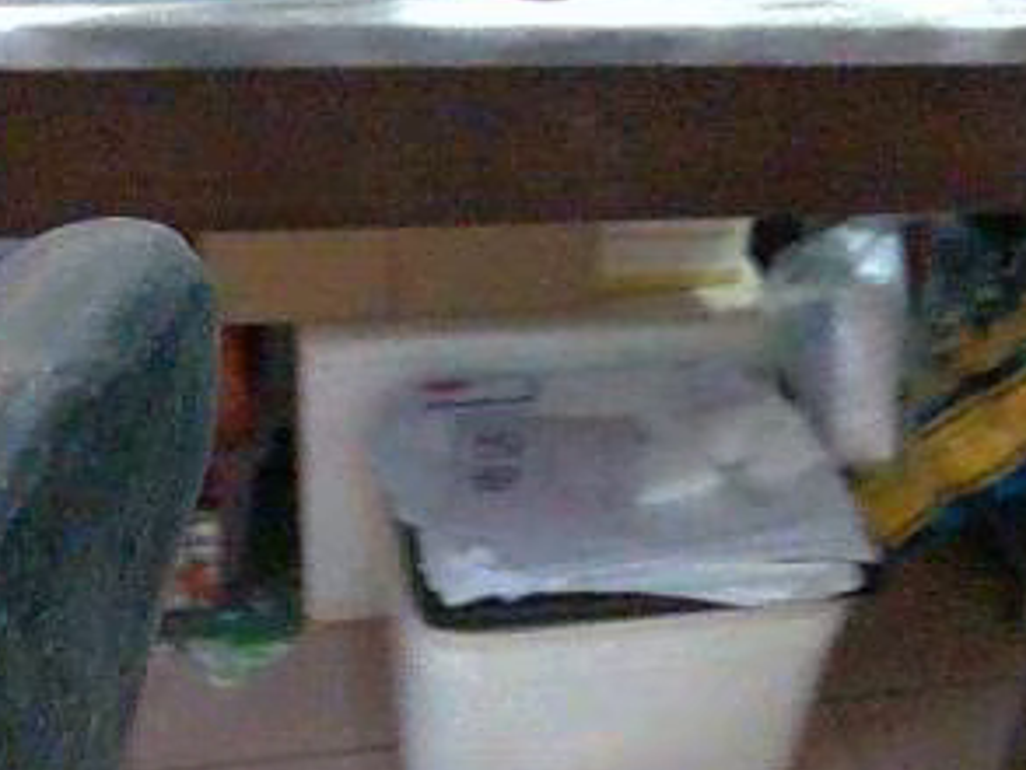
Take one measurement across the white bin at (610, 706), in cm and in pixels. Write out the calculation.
Physical size: about 29.5 cm
Opposite edges: (401, 700), (807, 713)
Apparent size = sqrt((807 - 401)^2 + (713 - 700)^2) = 406 px
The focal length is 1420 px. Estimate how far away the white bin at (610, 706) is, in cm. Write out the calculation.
Depth = focal length * physical size / apparent size = 1420 * 29.5 / 406 = 103.2 cm
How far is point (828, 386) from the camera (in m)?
1.088
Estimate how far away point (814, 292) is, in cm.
112.8
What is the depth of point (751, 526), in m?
0.956
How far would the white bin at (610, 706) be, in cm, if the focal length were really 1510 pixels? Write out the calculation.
Depth = focal length * physical size / apparent size = 1510 * 29.5 / 406 = 109.7 cm
